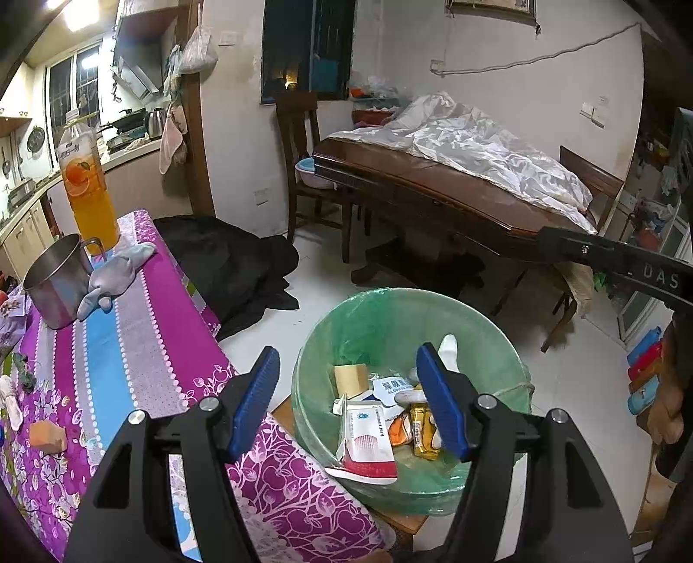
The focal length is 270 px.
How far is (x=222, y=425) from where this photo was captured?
2.58 inches

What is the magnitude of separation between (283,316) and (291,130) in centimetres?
104.4

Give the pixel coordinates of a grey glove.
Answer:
[117, 273]

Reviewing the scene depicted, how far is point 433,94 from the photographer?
1.314 m

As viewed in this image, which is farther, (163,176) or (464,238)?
(163,176)

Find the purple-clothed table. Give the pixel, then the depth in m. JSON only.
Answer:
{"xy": [130, 346], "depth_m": 0.226}

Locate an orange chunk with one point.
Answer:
(45, 435)

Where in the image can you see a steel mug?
(56,285)

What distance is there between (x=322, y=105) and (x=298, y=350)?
60.19 inches

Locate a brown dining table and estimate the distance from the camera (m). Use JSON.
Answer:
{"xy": [454, 195], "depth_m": 0.549}

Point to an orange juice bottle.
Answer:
(86, 190)

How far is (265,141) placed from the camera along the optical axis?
4.312 ft

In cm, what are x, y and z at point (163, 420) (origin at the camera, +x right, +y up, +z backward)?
(-6.2, -4.5, -6.4)

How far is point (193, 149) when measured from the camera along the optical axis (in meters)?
1.033

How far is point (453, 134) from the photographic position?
35.39 inches

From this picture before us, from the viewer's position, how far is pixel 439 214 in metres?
0.567

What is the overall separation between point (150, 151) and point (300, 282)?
1.187 meters

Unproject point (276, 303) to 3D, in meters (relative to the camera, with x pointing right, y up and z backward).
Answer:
(-0.363, -0.088, -1.283)

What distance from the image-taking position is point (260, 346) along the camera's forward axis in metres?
1.112

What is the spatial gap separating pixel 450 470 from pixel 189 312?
14.63 inches

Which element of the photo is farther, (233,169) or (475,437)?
(233,169)

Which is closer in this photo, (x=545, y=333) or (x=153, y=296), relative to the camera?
(x=153, y=296)

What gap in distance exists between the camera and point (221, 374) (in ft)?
0.744
